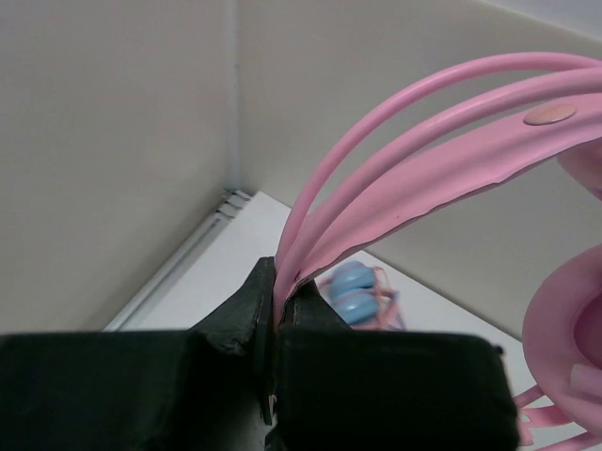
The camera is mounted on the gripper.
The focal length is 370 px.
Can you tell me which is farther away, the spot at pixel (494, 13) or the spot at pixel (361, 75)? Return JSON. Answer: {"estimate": "spot at pixel (361, 75)"}
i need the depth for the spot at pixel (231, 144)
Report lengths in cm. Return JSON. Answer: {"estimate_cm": 72.3}
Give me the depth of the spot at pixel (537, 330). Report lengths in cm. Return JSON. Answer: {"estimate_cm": 18.2}
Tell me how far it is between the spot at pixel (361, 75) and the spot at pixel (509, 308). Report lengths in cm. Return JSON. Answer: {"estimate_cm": 50.5}
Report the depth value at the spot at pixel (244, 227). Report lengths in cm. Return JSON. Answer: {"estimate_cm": 74.9}
